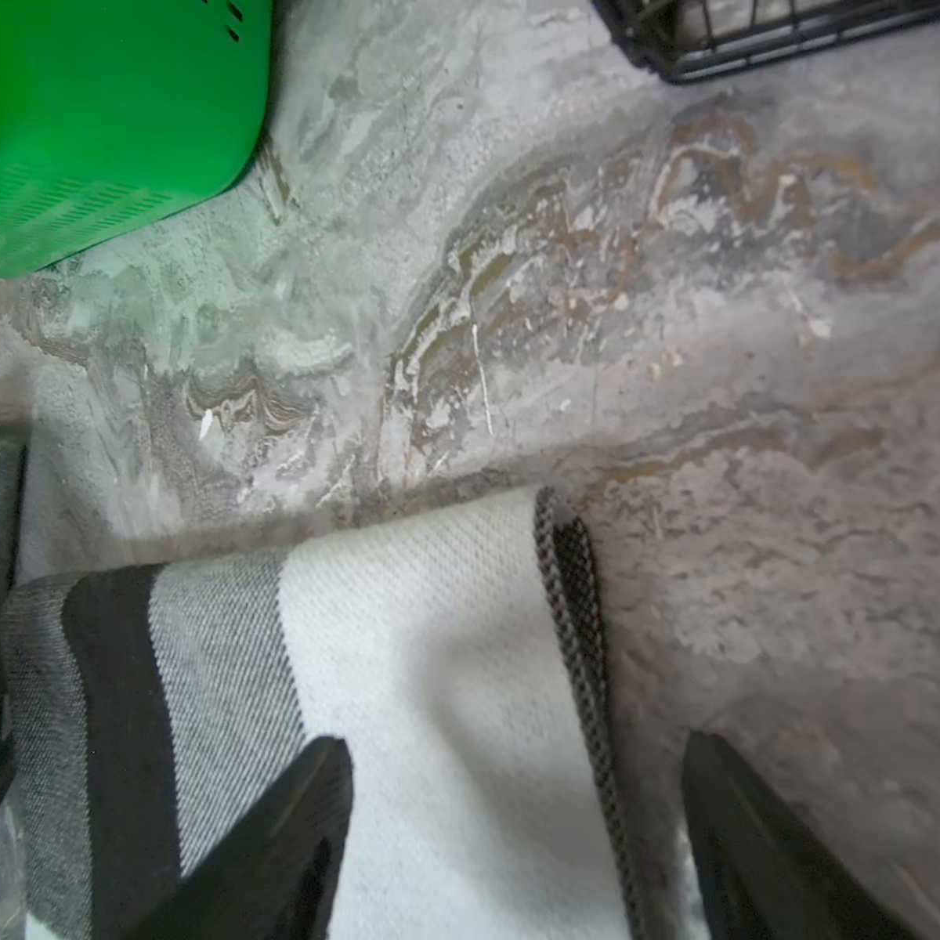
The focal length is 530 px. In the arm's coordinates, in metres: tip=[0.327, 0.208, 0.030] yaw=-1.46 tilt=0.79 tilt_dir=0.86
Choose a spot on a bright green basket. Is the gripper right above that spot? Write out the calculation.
Bright green basket: pixel (12, 128)
Where the gripper would land: (541, 756)
Offset right in the image ≈ -0.137 m
Offset up in the image ≈ 0.138 m
Image right, in the arm's axes = (cos(yaw), sin(yaw)) = (cos(-1.46), sin(-1.46)) = (0.111, -0.994)
Image up, in the arm's axes = (-sin(yaw), cos(yaw)) = (0.994, 0.111)
Move = offset right × image right + offset up × image up = -0.137 × (0.111, -0.994) + 0.138 × (0.994, 0.111) = (0.122, 0.151) m
Goal = tip + move = (0.327, 0.208) + (0.122, 0.151) = (0.449, 0.359) m
Distance to move = √(0.122² + 0.151²) = 0.194 m
Lined up (within 0.02 m)? 0.194 ≥ 0.02, so no
